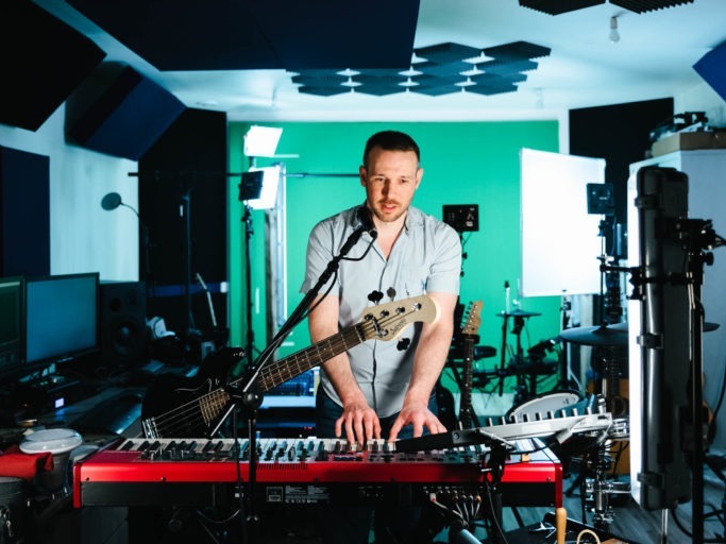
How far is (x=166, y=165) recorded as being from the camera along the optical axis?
7484 mm

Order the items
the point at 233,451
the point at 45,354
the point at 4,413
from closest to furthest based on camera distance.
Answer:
the point at 233,451 → the point at 4,413 → the point at 45,354

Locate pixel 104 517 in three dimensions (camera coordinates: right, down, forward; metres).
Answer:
(-1.03, 0.98, 2.90)

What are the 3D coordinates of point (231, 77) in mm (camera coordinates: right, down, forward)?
(-1137, -1684, 6294)

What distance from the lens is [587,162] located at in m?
6.56

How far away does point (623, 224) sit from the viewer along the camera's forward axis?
24.2ft

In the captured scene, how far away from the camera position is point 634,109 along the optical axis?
7477 mm

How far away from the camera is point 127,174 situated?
6.50 metres

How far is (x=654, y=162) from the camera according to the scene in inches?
237

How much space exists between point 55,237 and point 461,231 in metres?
2.92

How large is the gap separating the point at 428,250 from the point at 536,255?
3.76m

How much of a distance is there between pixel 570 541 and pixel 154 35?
3564 millimetres

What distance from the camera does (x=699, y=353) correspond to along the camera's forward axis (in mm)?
1587

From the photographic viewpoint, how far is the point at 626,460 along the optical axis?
15.2 feet

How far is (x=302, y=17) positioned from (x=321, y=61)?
0.94 metres

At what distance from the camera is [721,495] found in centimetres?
446

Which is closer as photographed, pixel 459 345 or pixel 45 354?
pixel 45 354

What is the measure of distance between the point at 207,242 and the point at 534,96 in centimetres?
371

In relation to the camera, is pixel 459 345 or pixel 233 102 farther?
pixel 233 102

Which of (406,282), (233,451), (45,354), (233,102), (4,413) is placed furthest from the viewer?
(233,102)

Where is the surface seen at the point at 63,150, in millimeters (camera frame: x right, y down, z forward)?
(-2244, -911, 5480)

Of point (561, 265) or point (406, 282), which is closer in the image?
point (406, 282)

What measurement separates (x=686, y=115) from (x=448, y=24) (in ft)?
7.23
